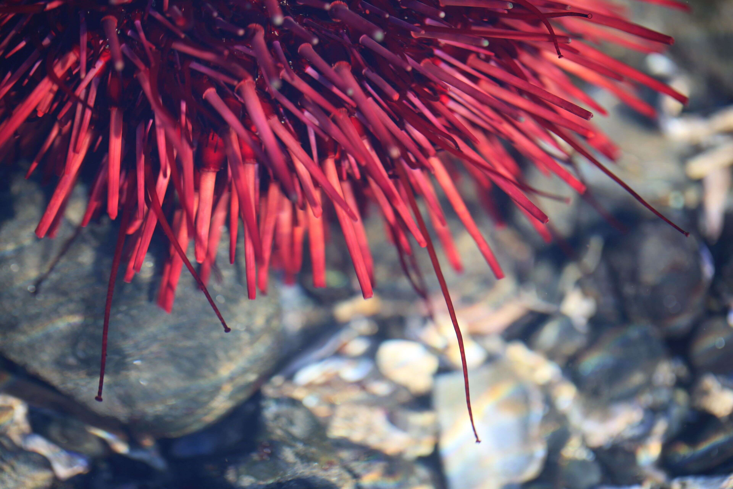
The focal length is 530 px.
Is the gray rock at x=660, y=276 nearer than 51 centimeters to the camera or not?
Yes.
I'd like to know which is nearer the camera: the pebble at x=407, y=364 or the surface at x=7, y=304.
Pretty sure it's the surface at x=7, y=304.
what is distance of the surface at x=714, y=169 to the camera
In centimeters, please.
Close to 24.9 centimeters.
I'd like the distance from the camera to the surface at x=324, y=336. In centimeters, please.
About 22.5 centimeters.
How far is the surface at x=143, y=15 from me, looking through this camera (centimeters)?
Roughly 13.5 centimeters from the viewpoint.
